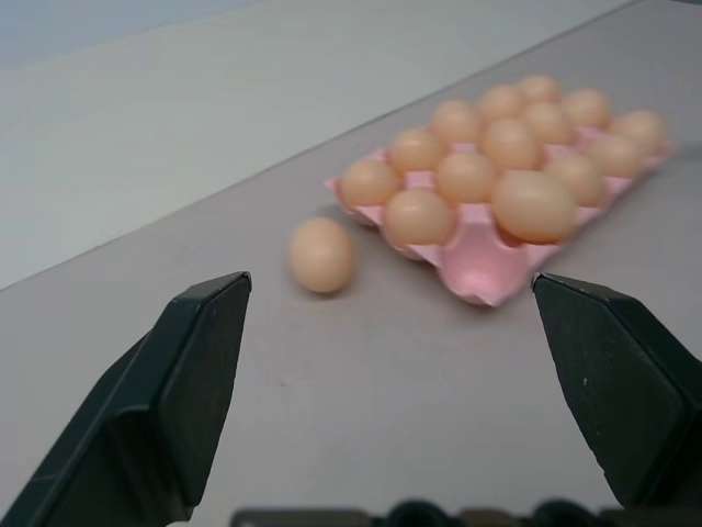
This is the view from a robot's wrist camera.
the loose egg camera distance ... 0.24 m.
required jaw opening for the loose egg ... 0.04 m.
